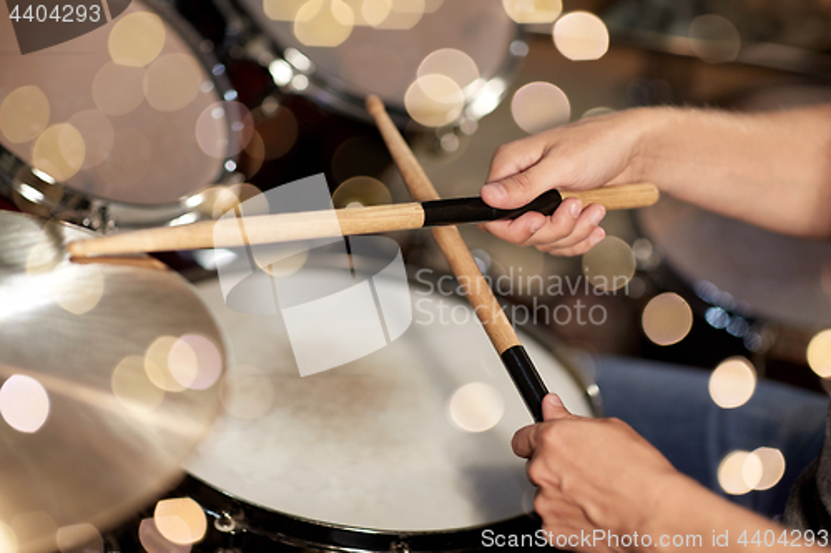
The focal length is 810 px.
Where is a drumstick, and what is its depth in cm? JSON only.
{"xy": [333, 225], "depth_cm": 55.5}
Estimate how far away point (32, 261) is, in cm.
64.7
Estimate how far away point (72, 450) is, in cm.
53.8
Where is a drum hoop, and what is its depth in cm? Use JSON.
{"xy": [373, 535], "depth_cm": 56.1}
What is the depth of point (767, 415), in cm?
76.3
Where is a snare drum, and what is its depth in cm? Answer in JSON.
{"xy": [371, 435], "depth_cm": 68.0}
